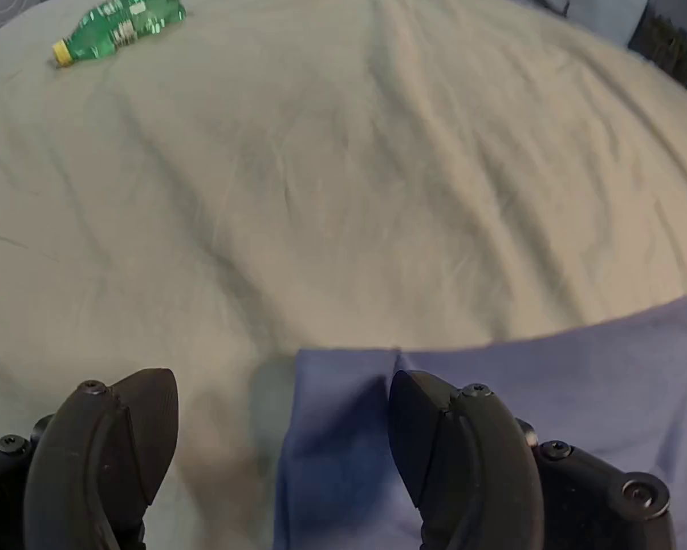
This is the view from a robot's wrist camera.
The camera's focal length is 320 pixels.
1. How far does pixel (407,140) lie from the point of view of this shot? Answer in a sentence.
The distance between the lens and pixel (407,140) is 18.6 centimetres.
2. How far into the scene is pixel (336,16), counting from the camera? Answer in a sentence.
The distance from the camera to pixel (336,16) is 27.0 centimetres.
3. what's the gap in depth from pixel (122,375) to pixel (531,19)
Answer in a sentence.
The camera's distance to pixel (531,19) is greater than its distance to pixel (122,375) by 27.7 centimetres.
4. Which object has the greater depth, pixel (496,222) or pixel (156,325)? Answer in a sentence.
Of pixel (496,222) and pixel (156,325), the one with the larger depth is pixel (496,222).
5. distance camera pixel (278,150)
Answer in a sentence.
Pixel (278,150) sits 16.9 centimetres from the camera.
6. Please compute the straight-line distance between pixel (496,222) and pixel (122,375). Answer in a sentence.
The distance of pixel (496,222) from pixel (122,375) is about 19.5 centimetres.
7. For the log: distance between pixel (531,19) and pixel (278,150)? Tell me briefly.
Straight-line distance, pixel (531,19) to pixel (278,150): 55.9 centimetres.
